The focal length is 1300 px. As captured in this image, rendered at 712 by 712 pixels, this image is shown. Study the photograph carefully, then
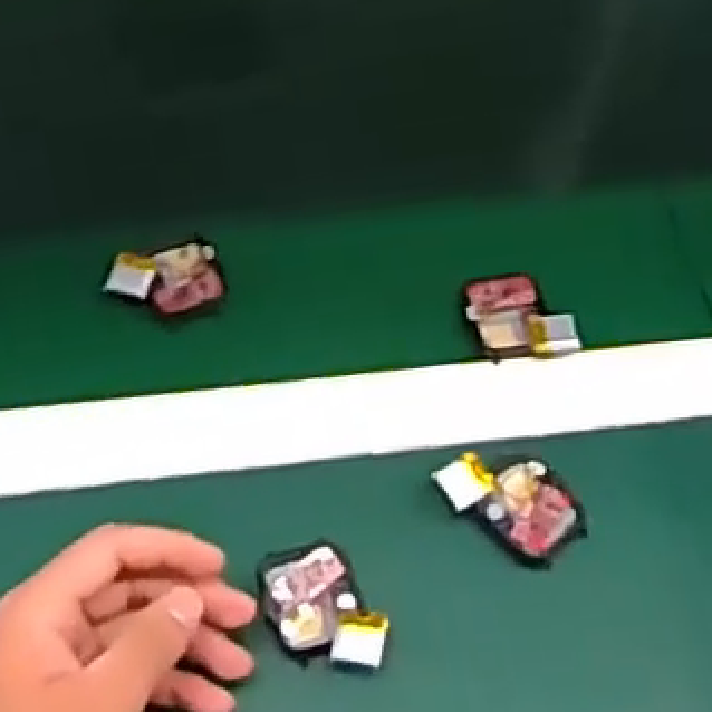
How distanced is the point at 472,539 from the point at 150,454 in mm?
230

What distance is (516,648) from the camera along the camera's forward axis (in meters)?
0.514

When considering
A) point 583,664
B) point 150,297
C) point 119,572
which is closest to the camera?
point 119,572

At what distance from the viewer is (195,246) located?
0.609 metres

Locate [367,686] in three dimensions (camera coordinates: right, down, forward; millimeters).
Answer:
(4, 129, 504)

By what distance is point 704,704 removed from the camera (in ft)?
1.669

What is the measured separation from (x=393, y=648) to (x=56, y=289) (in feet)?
0.774

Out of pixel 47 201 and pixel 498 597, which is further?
pixel 47 201

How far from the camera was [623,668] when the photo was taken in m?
0.513

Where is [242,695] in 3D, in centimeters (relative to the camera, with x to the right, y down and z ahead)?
(-4.4, 13.1, 49.8)

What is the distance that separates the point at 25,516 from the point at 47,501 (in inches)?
0.47

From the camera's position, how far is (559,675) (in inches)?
20.07

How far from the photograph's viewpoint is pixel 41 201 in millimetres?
843

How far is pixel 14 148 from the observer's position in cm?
82.7

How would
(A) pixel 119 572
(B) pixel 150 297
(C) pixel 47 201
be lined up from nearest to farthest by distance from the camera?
(A) pixel 119 572 < (B) pixel 150 297 < (C) pixel 47 201

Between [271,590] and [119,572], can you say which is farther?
[271,590]

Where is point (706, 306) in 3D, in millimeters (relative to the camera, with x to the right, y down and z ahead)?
(165, -23, 627)

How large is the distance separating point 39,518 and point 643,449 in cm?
26.9

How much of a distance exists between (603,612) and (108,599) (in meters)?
0.197

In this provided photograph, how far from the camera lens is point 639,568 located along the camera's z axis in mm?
537

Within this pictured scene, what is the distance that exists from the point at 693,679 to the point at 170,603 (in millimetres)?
209

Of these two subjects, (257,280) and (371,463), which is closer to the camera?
(371,463)

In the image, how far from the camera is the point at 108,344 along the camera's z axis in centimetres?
61.2
